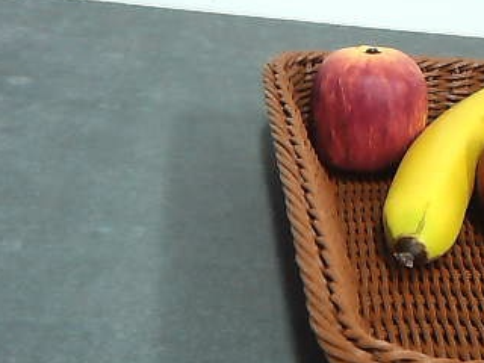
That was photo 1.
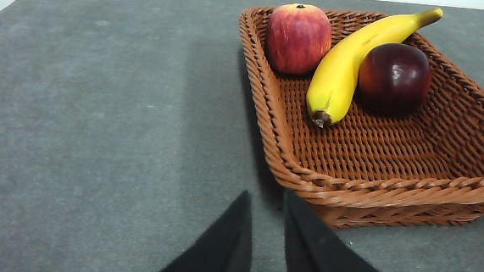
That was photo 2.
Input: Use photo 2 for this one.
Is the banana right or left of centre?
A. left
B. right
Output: B. right
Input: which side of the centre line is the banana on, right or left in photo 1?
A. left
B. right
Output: B. right
